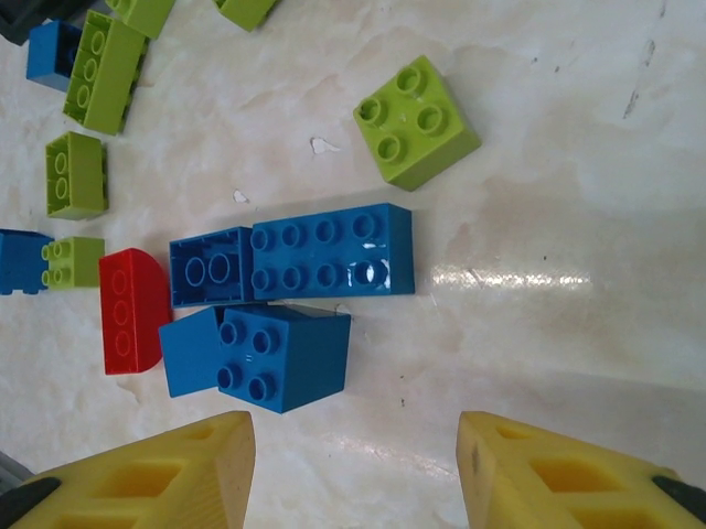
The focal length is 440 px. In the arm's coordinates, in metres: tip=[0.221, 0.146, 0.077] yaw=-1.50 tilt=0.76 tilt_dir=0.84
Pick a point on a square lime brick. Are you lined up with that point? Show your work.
Square lime brick: at (415, 129)
Where the gripper would land if lowered vertically: (463, 381)
Offset right in the image ≈ -0.007 m
Offset up in the image ≈ 0.085 m
Image right, in the arm's axes = (cos(yaw), sin(yaw)) = (cos(-1.50), sin(-1.50)) = (0.071, -0.997)
Image up, in the arm's axes = (-sin(yaw), cos(yaw)) = (0.997, 0.071)
Move = offset right · image right + offset up · image up = -0.007 · (0.071, -0.997) + 0.085 · (0.997, 0.071) = (0.084, 0.013) m
Target = tip + move = (0.221, 0.146) + (0.084, 0.013) = (0.305, 0.159) m
Distance to move = √(0.084² + 0.013²) = 0.085 m
Lined up (within 0.02 m)? 0.085 ≥ 0.02, so no
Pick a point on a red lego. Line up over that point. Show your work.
Red lego: at (136, 308)
Where the gripper would land if lowered vertically: (463, 381)
Offset right in the image ≈ -0.162 m
Offset up in the image ≈ 0.025 m
Image right, in the arm's axes = (cos(yaw), sin(yaw)) = (cos(-1.50), sin(-1.50)) = (0.071, -0.997)
Image up, in the arm's axes = (-sin(yaw), cos(yaw)) = (0.997, 0.071)
Move = offset right · image right + offset up · image up = -0.162 · (0.071, -0.997) + 0.025 · (0.997, 0.071) = (0.013, 0.163) m
Target = tip + move = (0.221, 0.146) + (0.013, 0.163) = (0.234, 0.309) m
Distance to move = √(0.013² + 0.163²) = 0.164 m
Lined up before the move (within 0.02 m)? 0.164 ≥ 0.02, so no
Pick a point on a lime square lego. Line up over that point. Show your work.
Lime square lego: at (77, 182)
Where the gripper would land if lowered vertically: (463, 381)
Offset right in the image ≈ -0.228 m
Offset up in the image ≈ 0.100 m
Image right, in the arm's axes = (cos(yaw), sin(yaw)) = (cos(-1.50), sin(-1.50)) = (0.071, -0.997)
Image up, in the arm's axes = (-sin(yaw), cos(yaw)) = (0.997, 0.071)
Move = offset right · image right + offset up · image up = -0.228 · (0.071, -0.997) + 0.100 · (0.997, 0.071) = (0.084, 0.234) m
Target = tip + move = (0.221, 0.146) + (0.084, 0.234) = (0.305, 0.380) m
Distance to move = √(0.084² + 0.234²) = 0.249 m
Lined up before the move (within 0.02 m)? 0.249 ≥ 0.02, so no
